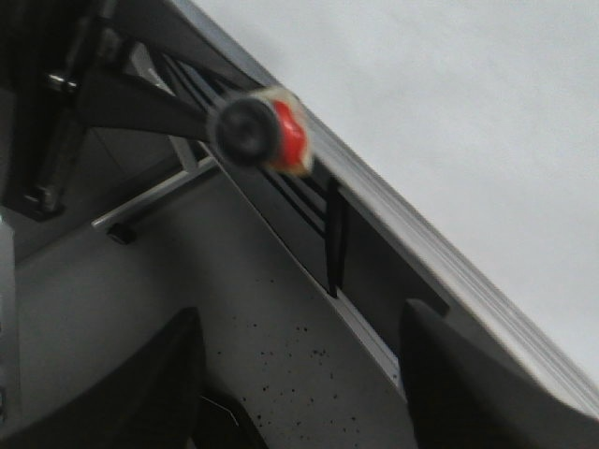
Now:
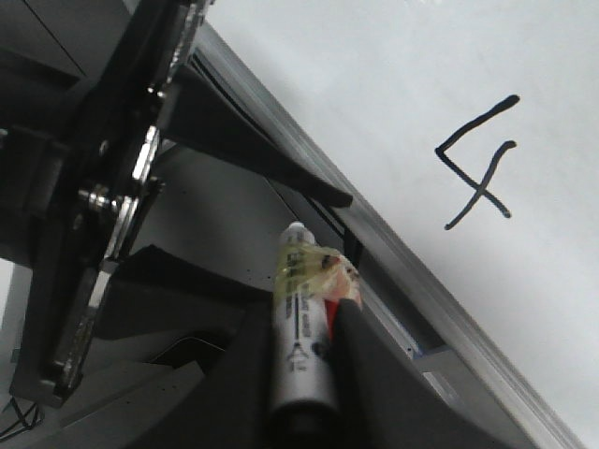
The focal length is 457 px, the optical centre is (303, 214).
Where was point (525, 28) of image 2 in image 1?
out of view
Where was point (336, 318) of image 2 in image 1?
on the gripper
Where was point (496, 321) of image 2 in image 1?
[450, 222]
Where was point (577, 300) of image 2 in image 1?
[518, 184]
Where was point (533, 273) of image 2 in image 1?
[480, 167]
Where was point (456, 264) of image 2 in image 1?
[413, 175]
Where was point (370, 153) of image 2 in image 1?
[336, 88]
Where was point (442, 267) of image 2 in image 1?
[400, 181]
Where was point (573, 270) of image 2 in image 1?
[513, 156]
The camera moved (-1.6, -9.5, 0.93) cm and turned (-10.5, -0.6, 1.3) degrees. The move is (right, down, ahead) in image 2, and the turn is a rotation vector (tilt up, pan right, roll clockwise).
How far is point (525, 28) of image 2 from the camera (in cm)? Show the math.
Match in image 1: out of view, so can't triangulate
Estimated depth ≈ 19.4 cm
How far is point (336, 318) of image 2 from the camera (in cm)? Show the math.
Match in image 1: it moves with the camera, so can't triangulate
Estimated depth ≈ 10.3 cm
